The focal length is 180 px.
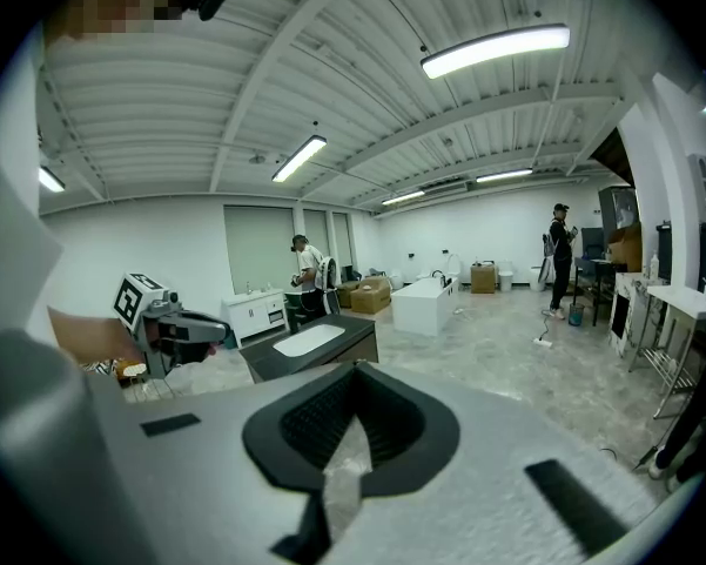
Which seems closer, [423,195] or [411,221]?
[423,195]

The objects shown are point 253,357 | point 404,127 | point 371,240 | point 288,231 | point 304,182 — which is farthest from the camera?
point 371,240

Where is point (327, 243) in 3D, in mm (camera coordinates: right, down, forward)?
(-703, -1051, 4732)

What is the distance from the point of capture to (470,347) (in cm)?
187.8

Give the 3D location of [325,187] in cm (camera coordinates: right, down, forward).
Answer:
(-62.4, -217.1, 374.0)

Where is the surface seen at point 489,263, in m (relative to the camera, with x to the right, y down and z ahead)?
(3.580, -0.468, 3.987)

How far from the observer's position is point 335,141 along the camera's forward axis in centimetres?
214.5

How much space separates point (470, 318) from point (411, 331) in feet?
3.487

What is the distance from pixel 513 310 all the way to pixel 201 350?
386.9 cm

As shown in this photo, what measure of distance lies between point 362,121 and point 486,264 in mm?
4281

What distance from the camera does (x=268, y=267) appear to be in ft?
11.790

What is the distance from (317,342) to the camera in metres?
1.064

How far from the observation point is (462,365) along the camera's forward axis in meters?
1.599

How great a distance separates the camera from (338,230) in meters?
5.065

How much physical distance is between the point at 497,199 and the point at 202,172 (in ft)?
20.779

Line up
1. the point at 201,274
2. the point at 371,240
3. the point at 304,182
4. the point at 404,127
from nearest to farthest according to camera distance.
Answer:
the point at 404,127, the point at 201,274, the point at 304,182, the point at 371,240

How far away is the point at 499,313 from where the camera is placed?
2556 mm

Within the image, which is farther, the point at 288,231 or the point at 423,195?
the point at 423,195

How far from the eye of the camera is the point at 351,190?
4.211 metres

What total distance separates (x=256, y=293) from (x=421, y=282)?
3.142 meters

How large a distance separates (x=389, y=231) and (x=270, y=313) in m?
4.607

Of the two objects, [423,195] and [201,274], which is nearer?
[201,274]

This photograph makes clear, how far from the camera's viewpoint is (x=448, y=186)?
12.115 ft
